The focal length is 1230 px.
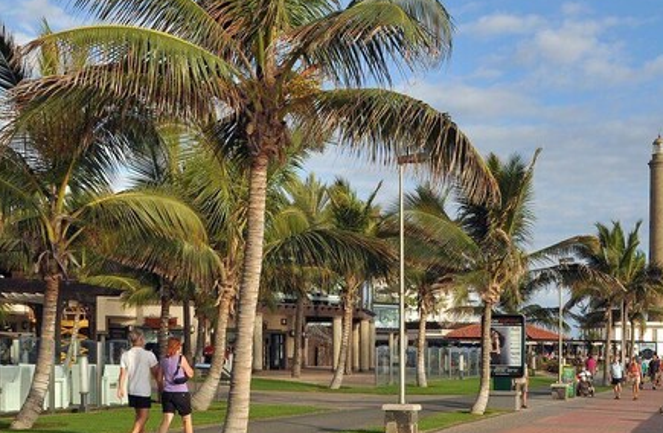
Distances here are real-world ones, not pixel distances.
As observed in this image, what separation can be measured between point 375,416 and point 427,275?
667 inches

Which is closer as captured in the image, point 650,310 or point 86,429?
point 86,429

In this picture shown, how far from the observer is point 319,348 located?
68.8m

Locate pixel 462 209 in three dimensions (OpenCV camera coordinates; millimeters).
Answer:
(3143, -162, 29389)

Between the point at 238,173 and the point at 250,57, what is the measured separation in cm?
1028

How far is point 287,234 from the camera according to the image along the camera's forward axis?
30.1 meters

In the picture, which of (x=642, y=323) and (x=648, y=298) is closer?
(x=648, y=298)

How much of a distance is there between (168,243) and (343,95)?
9.89 m

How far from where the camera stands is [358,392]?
3771 centimetres

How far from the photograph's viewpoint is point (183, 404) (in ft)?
53.1

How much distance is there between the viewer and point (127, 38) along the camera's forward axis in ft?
43.5

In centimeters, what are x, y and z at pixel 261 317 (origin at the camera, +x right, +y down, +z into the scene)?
(-276, 402, 4956)

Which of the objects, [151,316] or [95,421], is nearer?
[95,421]

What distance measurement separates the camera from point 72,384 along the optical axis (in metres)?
24.8

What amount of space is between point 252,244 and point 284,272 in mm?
17789

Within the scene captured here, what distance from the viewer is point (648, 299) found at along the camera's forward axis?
213ft

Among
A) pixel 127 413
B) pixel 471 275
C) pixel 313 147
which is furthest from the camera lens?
pixel 471 275

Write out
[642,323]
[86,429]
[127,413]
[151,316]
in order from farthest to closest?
1. [642,323]
2. [151,316]
3. [127,413]
4. [86,429]

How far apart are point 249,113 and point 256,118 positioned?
0.11m

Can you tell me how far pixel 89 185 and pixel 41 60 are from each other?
8.37 feet

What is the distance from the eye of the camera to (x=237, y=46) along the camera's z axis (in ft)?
47.7

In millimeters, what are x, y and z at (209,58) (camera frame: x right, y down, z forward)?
(-1339, -1742, 13671)

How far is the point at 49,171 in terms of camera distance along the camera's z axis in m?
19.4
